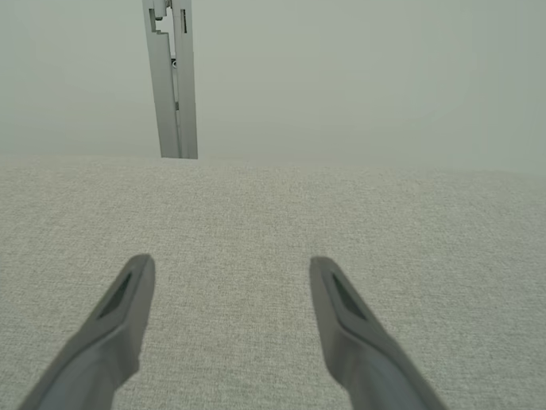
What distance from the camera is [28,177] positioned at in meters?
0.393

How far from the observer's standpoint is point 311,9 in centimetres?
66.2

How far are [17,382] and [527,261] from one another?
0.354 metres

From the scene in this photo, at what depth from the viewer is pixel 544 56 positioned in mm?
711

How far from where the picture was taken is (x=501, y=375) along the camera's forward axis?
223mm

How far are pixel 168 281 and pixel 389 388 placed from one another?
21.1 centimetres

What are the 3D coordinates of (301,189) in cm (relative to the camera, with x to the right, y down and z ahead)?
(2.7, -1.5, 39.4)

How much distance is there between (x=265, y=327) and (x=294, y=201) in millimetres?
156

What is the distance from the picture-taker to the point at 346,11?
2.185ft

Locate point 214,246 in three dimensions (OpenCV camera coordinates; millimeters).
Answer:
(-45, 31, 295)

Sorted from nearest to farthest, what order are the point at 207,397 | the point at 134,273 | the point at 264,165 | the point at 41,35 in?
1. the point at 134,273
2. the point at 207,397
3. the point at 264,165
4. the point at 41,35

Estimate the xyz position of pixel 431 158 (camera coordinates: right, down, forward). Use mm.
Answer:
(291, -84, 789)

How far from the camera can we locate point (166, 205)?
0.346 meters

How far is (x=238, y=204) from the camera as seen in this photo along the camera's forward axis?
1.171 ft

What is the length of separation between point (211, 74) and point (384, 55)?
0.291m

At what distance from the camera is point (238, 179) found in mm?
404

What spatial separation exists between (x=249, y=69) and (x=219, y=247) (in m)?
0.485

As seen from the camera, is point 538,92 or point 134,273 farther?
point 538,92

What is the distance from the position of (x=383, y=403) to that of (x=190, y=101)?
71.2cm

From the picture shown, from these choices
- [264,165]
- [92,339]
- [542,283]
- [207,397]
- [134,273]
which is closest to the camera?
[92,339]

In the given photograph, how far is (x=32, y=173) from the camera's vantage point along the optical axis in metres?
0.402

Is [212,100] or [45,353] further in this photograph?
[212,100]

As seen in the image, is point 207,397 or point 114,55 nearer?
point 207,397
